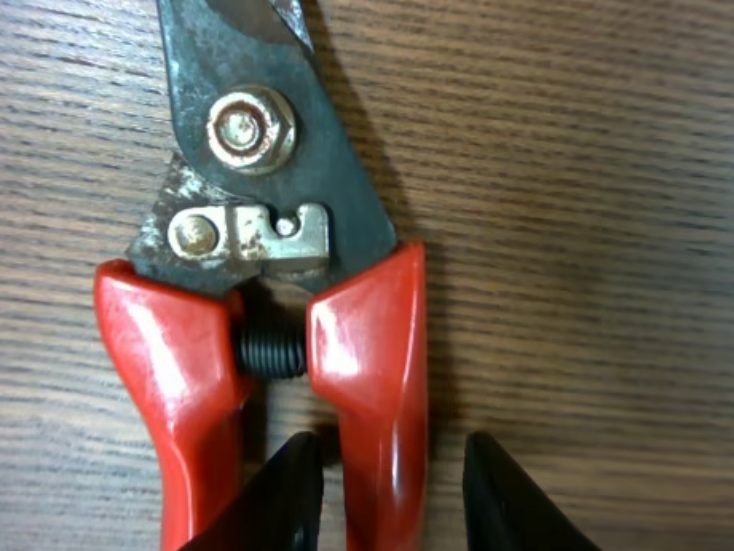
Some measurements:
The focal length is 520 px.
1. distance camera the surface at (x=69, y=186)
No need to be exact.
9 cm from the camera.
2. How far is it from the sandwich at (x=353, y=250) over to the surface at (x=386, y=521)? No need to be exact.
I can't tell, because I don't see any sandwich.
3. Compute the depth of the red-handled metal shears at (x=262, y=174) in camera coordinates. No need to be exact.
The depth is 7 cm.
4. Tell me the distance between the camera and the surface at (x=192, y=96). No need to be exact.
About 7 cm.
